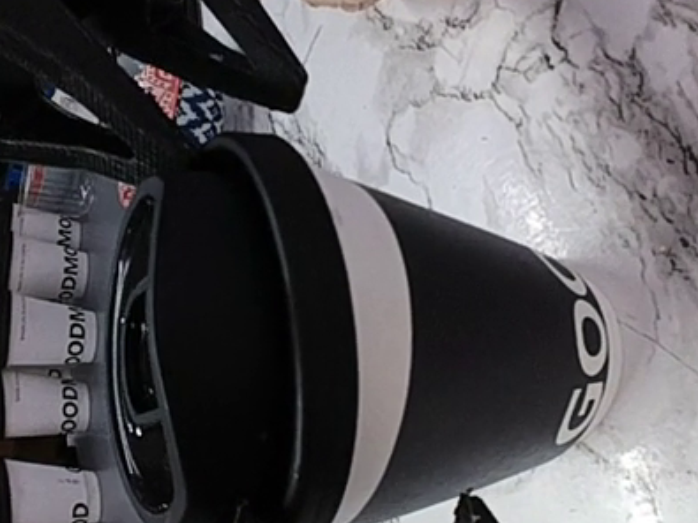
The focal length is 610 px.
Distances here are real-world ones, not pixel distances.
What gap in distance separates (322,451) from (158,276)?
3.5 centimetres

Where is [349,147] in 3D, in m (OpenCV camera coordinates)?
(0.000, -0.054, 0.284)

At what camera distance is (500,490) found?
0.625 ft

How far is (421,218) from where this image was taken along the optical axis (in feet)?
0.39

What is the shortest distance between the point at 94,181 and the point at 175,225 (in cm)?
74.3

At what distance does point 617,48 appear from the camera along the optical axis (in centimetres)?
17.1

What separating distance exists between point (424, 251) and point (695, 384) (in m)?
0.09

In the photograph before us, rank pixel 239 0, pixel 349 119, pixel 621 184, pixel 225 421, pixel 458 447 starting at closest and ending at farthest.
pixel 225 421 → pixel 458 447 → pixel 239 0 → pixel 621 184 → pixel 349 119

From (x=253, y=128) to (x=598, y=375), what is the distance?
0.913 ft

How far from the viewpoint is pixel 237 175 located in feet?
0.34

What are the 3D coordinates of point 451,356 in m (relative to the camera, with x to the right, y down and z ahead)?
(0.018, 0.017, 0.106)

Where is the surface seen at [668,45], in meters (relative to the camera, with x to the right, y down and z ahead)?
(0.095, -0.063, 0.156)

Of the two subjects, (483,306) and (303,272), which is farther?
(483,306)

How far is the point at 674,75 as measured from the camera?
0.507 ft

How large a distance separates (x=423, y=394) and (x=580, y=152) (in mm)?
115

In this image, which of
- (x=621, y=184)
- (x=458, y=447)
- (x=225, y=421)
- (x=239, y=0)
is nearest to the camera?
(x=225, y=421)

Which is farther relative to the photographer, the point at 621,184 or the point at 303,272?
the point at 621,184

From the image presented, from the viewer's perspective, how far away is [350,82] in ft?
0.95

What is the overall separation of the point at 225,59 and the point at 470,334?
10.0 cm

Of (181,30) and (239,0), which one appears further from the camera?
(181,30)

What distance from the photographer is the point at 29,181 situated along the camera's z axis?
31.16 inches

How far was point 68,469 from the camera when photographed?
0.60 meters

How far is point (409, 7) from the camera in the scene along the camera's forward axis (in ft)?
0.85
